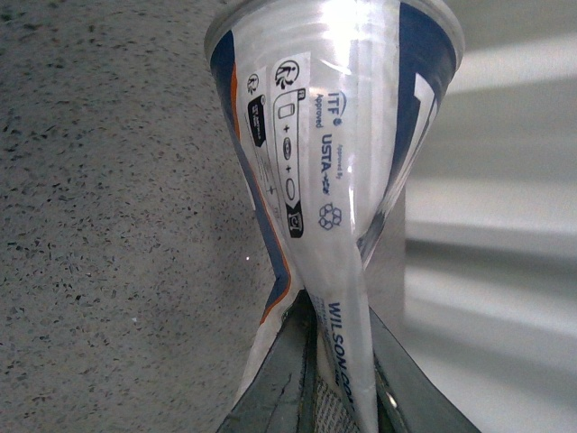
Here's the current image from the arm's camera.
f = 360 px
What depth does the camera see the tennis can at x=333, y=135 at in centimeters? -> 6.7cm
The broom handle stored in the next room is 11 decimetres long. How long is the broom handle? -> The broom handle is 11 decimetres long.
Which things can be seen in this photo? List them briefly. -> Tennis ball packaging, black gripper fingers, speckled grey surface, white ridged background
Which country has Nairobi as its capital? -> Nairobi is the capital of Kenya.
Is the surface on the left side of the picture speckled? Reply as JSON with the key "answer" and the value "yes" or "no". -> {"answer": "yes"}
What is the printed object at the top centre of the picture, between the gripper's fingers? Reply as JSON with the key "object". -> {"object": "tennis ball can or its plastic packaging"}
